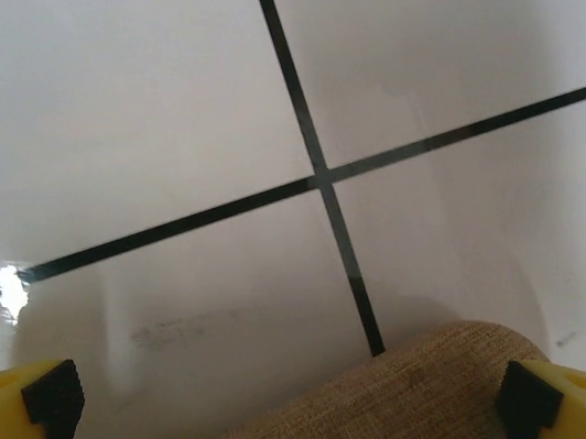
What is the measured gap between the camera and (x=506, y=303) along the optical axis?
0.126 metres

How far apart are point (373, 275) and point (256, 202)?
0.122 feet

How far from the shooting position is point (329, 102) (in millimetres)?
114

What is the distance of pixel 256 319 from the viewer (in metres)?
0.111

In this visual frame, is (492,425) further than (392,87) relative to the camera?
No

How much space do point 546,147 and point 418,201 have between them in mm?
44

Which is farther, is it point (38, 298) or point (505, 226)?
point (505, 226)

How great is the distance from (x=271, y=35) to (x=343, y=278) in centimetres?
6.6

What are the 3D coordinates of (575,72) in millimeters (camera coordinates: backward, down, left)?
(-130, -44, -83)

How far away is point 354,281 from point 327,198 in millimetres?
23

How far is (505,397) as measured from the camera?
0.308ft

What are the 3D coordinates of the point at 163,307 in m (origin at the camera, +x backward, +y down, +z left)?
(-0.107, 0.022, 0.032)

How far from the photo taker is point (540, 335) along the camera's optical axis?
0.422 feet

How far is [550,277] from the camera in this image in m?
0.129

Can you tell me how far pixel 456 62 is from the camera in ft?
0.399

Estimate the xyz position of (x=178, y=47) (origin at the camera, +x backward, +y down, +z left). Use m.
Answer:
(-0.107, -0.042, 0.028)

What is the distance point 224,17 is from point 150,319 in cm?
7.7

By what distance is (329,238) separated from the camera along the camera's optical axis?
0.378ft

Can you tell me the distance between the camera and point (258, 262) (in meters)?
0.111

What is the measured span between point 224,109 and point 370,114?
0.039 meters
